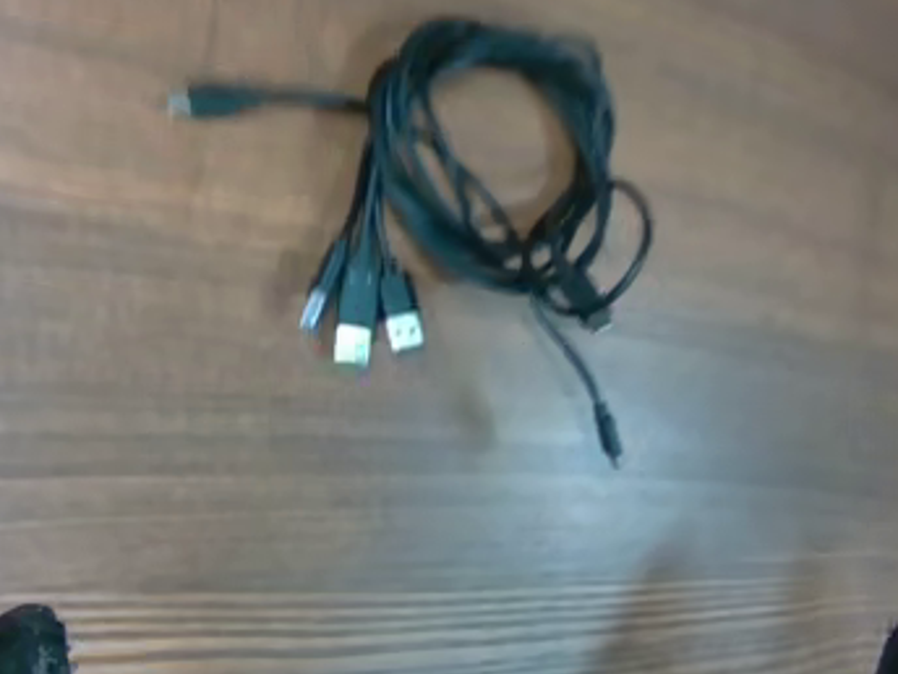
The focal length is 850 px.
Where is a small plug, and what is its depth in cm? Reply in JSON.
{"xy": [403, 317], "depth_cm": 31.5}
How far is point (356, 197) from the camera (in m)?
0.311
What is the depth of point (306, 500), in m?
0.305
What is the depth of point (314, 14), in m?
0.308
